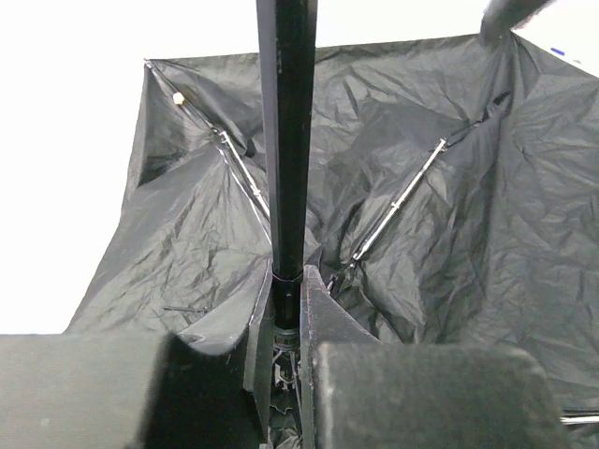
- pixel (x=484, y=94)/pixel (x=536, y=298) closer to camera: pixel (x=536, y=298)
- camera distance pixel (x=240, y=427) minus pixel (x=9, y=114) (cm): -31
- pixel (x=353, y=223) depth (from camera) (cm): 31
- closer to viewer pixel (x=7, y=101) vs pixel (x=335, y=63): pixel (x=7, y=101)
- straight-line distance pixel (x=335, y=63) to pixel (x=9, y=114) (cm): 36
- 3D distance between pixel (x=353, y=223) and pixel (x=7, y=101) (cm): 36
